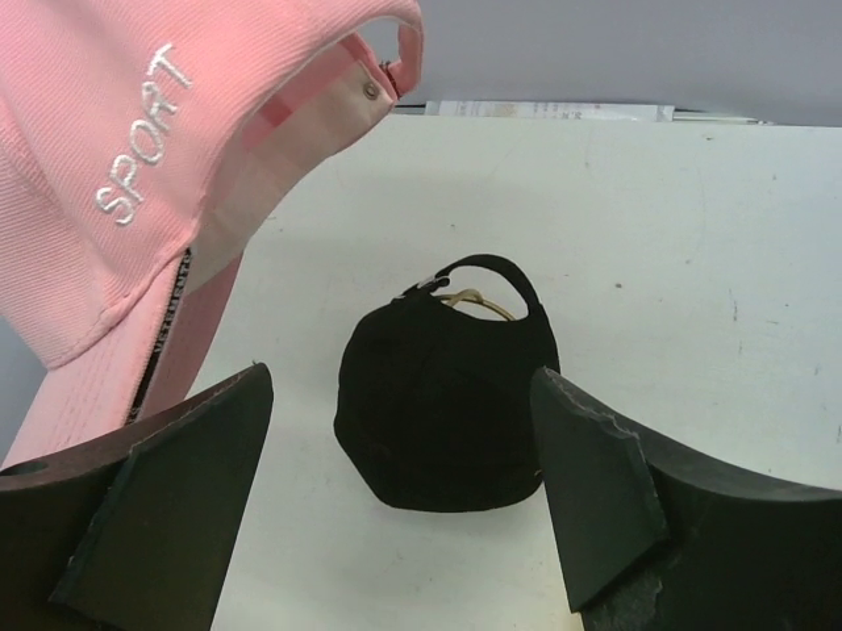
If the wrist camera were aimed at the pink hat at pixel (x=258, y=91), which way should it pan to aim at the black strap at pixel (x=487, y=262), left or right?
=> right
Which way would you flick the pink hat at pixel (x=258, y=91), right or left from the camera's view, to shrink its gap to the black hat at pixel (x=434, y=423)?
=> right
If both were identical tools, which would look smaller to this wrist camera, the pink hat at pixel (x=258, y=91) or the black strap at pixel (x=487, y=262)?
=> the black strap
